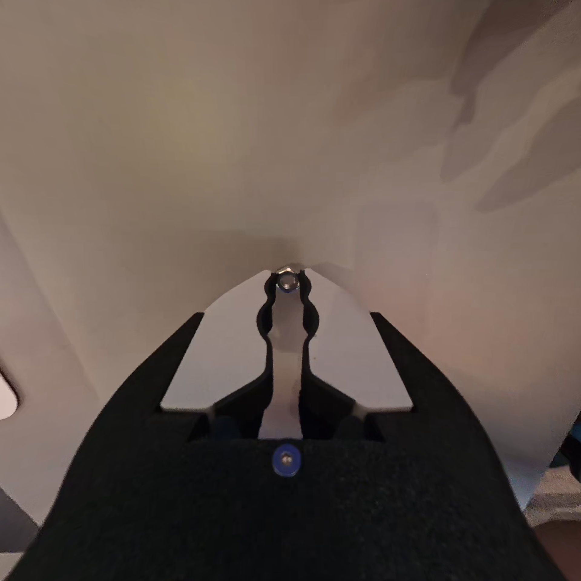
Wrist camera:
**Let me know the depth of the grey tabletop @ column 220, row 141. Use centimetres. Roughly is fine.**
Estimated at 13 cm.

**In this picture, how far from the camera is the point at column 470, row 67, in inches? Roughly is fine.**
Roughly 5 in from the viewpoint.

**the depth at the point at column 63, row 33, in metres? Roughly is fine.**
0.12 m or so.

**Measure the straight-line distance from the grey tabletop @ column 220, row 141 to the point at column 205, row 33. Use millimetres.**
My estimate is 44 mm.

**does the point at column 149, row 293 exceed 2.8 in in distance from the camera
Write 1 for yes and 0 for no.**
1

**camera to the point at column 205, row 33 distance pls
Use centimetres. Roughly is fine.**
Close to 12 cm.

